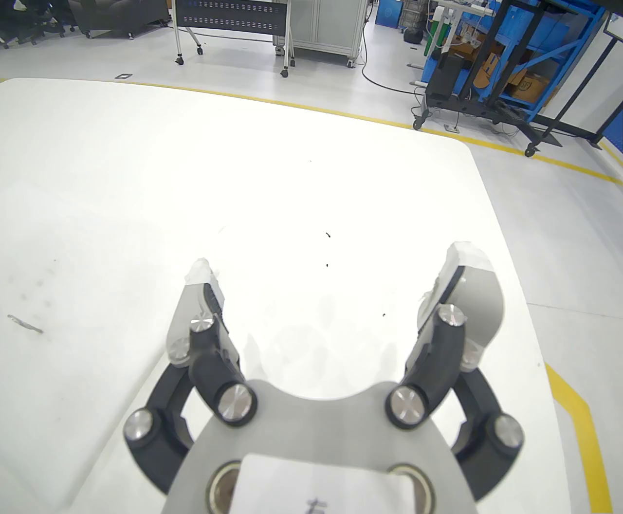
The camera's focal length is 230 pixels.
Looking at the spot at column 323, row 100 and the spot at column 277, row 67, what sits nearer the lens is the spot at column 323, row 100.
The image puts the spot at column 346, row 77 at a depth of 2.4 meters.
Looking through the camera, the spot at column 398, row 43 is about 3.6 meters away.
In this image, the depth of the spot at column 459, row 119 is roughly 2.1 meters.
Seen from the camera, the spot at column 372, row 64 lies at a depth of 2.8 meters.
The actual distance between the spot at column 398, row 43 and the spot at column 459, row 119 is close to 2.5 meters.
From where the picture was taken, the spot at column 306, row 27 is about 2.4 meters away.
